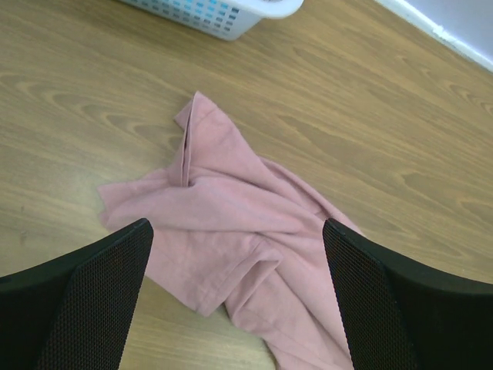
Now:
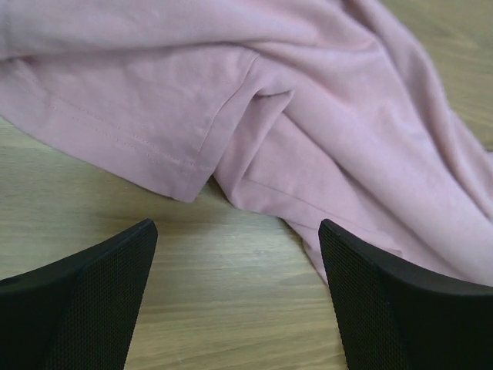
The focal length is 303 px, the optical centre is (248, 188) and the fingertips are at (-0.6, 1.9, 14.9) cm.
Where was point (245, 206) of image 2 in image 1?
[240, 326]
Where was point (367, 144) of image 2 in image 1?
[327, 299]
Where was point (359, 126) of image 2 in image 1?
[323, 286]
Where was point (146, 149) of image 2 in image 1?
[189, 280]
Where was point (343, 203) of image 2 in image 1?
[309, 337]
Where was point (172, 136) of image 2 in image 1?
[205, 275]
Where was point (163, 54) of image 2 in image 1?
[211, 232]
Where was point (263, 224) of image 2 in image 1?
[250, 341]
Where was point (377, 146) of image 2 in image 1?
[335, 302]
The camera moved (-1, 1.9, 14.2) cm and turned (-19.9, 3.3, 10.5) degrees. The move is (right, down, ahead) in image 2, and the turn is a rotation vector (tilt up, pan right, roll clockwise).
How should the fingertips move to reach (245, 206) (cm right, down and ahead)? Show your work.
In image 1: (240, 326)
Lens distortion: small
With the camera's turn undone = (240, 326) rotated by (19.9, -3.3, -10.5) degrees = (238, 214)
Parallax in y = 214 − 206 = 8 px, too small to triangulate
Depth by eye ≈ 20.6 cm
Right of the camera = (x − centre x) × depth / focal length = (245 − 248) × 20.6 / 303 = -0.2 cm
Down from the camera = (y − centre y) × depth / focal length = (206 − 188) × 20.6 / 303 = 1.2 cm
Offset = (right, down, depth) − fingertips = (-0.2, 1.2, 20.6) − (-0.6, 1.9, 14.9) = (0.4, -0.7, 5.7) cm
Between the fingers? no
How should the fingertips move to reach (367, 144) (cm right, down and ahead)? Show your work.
In image 1: (327, 299)
Lens distortion: small
With the camera's turn undone = (327, 299) rotated by (19.9, -3.3, -10.5) degrees = (313, 176)
Parallax in x = 313 − 367 = -54 px
Pixels from centre = 313 − 248 = 65 px
Depth = (focal length × move right − pixels from centre × move ahead) / parallax = (303 × (-1) − 65 × 14.2) / (-54) = (-303 − 923) / (-54) = -1226 / (-54) = 22.7 cm
Right of the camera = (x − centre x) × depth / focal length = (367 − 248) × 22.7 / 303 = 8.9 cm
Down from the camera = (y − centre y) × depth / focal length = (144 − 188) × 22.7 / 303 = -3.3 cm
Offset = (right, down, depth) − fingertips = (8.9, -3.3, 22.7) − (-0.6, 1.9, 14.9) = (9.5, -5.2, 7.8) cm
Between the fingers? no
